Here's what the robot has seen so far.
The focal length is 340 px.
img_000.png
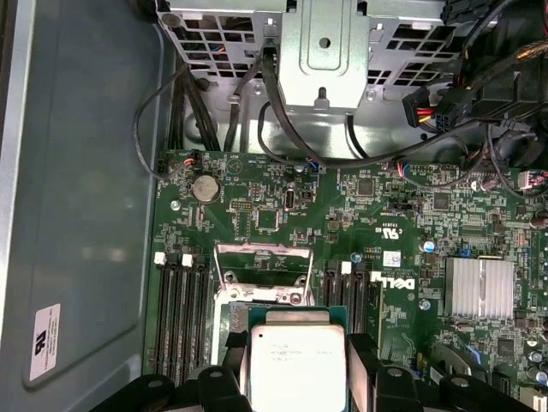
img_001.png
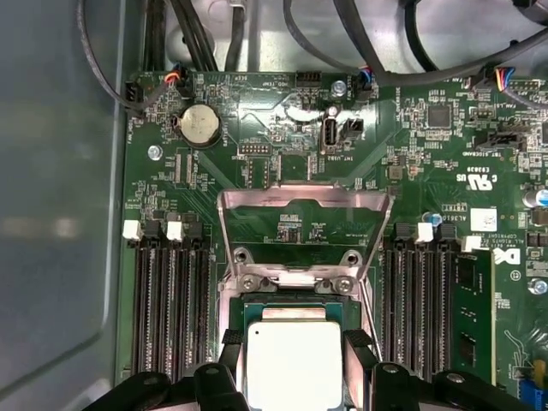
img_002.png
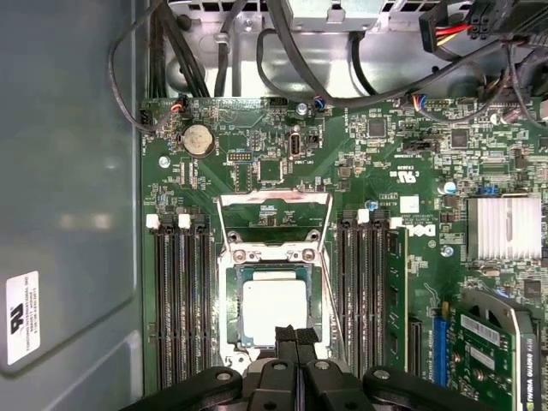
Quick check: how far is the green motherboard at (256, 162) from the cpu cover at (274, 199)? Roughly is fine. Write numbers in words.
twenty-eight millimetres

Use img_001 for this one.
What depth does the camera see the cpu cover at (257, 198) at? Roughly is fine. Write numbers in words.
one hundred twenty millimetres

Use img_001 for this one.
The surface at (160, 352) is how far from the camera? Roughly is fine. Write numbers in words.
one hundred sixty-eight millimetres

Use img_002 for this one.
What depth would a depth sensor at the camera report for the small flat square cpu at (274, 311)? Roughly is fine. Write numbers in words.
two hundred twenty-five millimetres

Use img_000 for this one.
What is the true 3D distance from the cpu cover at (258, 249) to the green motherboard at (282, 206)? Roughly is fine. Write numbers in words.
thirty-eight millimetres

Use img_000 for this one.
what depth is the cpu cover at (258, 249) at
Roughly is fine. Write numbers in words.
two hundred fifty-two millimetres

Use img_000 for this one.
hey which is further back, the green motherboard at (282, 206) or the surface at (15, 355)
the green motherboard at (282, 206)

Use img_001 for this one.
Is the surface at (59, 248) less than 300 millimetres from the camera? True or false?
true

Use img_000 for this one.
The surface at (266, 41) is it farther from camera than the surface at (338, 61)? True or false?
true

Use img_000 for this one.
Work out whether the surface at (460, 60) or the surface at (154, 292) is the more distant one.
the surface at (154, 292)

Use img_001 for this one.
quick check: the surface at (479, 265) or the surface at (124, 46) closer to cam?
the surface at (479, 265)

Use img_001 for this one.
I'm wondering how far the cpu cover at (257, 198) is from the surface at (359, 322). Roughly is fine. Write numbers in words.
ninety millimetres

